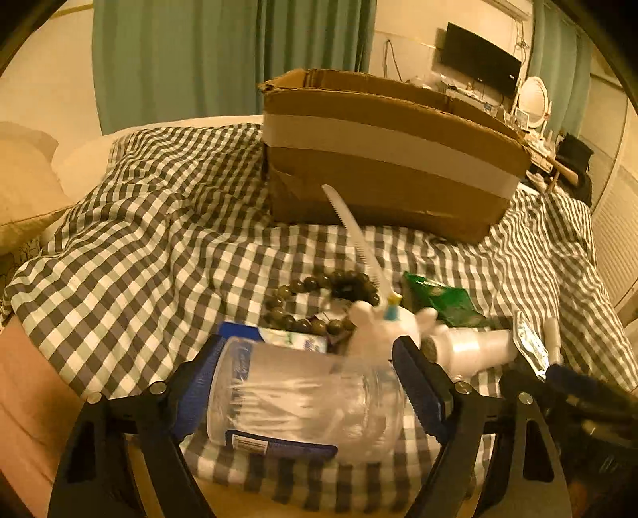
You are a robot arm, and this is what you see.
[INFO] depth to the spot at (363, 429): 105 mm
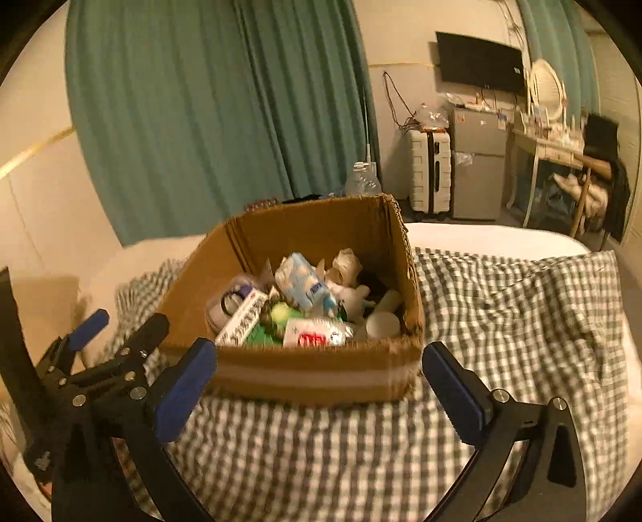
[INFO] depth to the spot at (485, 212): 1467 mm
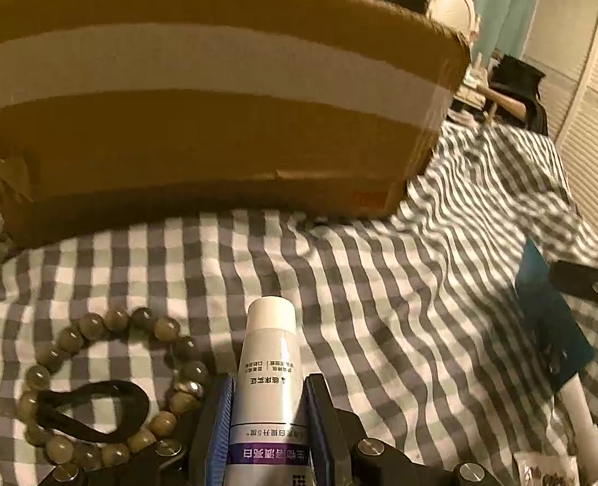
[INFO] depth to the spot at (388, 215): 249 mm
